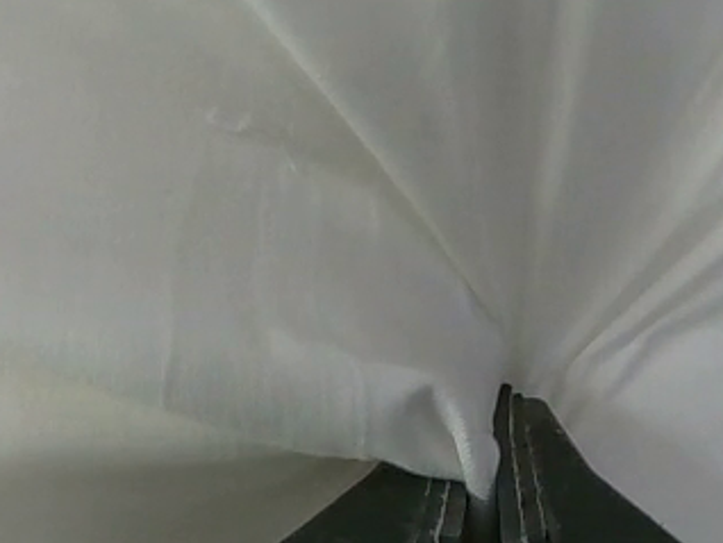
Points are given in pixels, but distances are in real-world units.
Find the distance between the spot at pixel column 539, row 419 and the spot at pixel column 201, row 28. Somewhere around 9.7 centimetres.
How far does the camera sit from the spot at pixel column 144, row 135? It's about 17.2 centimetres away.
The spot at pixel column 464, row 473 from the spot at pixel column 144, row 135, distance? About 9.7 centimetres apart.
